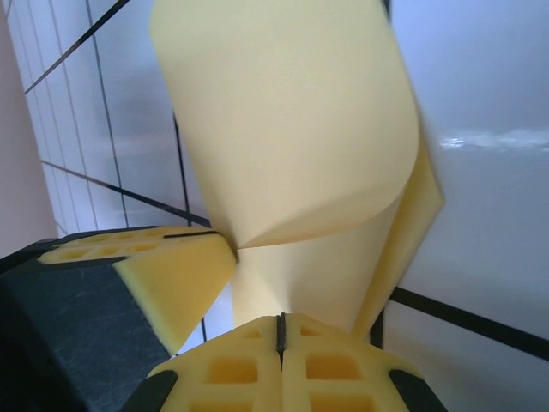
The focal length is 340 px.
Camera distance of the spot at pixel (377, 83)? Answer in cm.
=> Approx. 7.1 centimetres
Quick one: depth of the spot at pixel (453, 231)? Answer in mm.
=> Approx. 66 millimetres
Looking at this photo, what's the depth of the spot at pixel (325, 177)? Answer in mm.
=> Approx. 88 millimetres
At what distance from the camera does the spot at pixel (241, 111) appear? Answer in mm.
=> Approx. 109 millimetres
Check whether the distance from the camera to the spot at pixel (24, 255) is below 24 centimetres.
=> Yes
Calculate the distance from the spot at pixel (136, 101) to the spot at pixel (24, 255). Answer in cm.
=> Approx. 9.1 centimetres
